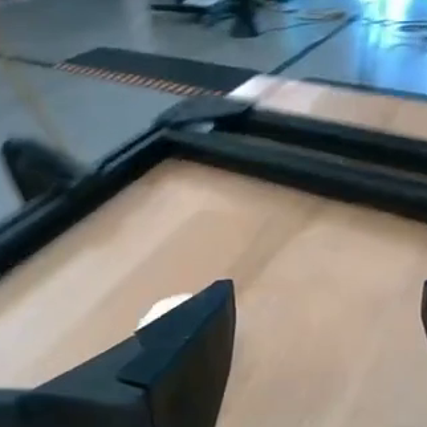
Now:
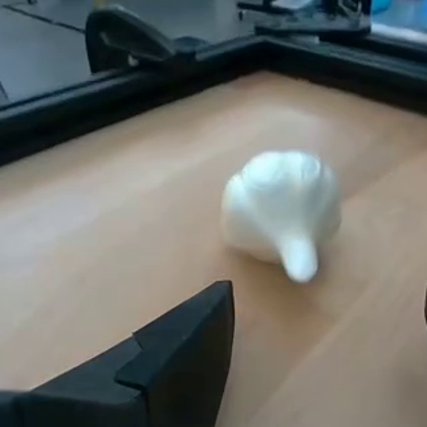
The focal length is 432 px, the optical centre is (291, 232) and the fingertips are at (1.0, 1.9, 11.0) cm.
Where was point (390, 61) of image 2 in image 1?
[275, 147]
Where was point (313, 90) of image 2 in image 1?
[213, 175]
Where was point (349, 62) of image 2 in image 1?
[238, 157]
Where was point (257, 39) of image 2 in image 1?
[156, 135]
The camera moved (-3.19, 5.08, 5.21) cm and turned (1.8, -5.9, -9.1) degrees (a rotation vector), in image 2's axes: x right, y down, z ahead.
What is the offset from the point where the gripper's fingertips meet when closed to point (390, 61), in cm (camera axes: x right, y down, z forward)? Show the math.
In image 1: (275, 147)
Lens distortion: small
Corrected for the turn = (275, 147) rotated by (-1.8, 5.9, 9.1) degrees = (332, 163)
Disparity in y = 163 - 61 = 102 px
Pixels from centre = 163 - 232 = -69 px
Depth = (focal length * move down - pixels from centre * move ahead) / disparity = (432 * 5.08 - (-69) * 5.21) / 102 = (2194.56 - (-359.49)) / 102 = 2554.05 / 102 = 25.0 cm
Right of the camera = (x - centre x) * depth / focal length = (390 - 291) * 25.0 / 432 = 5.7 cm
Down from the camera = (y - centre y) * depth / focal length = (61 - 232) * 25.0 / 432 = -9.9 cm
From the fingertips = (right, down, depth) - fingertips = (5.7, -9.9, 25.0) - (1.0, 1.9, 11.0) = (4.7, -11.8, 14.0) cm
Is that point where the fingertips would close? no
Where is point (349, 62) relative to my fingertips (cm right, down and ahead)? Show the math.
In image 1: (238, 157)
Lens distortion: small
Corrected for the turn = (238, 157) rotated by (-1.8, 5.9, 9.1) degrees = (294, 167)
Disparity in y = 167 - 62 = 105 px
Pixels from centre = 167 - 232 = -65 px
Depth = (focal length * move down - pixels from centre * move ahead) / disparity = (432 * 5.08 - (-65) * 5.21) / 105 = (2194.56 - (-338.65)) / 105 = 2533.21 / 105 = 24.1 cm
Right of the camera = (x - centre x) * depth / focal length = (349 - 291) * 24.1 / 432 = 3.2 cm
Down from the camera = (y - centre y) * depth / focal length = (62 - 232) * 24.1 / 432 = -9.5 cm
From the fingertips = (right, down, depth) - fingertips = (3.2, -9.5, 24.1) - (1.0, 1.9, 11.0) = (2.2, -11.4, 13.1) cm
Is that point where the fingertips would close? no
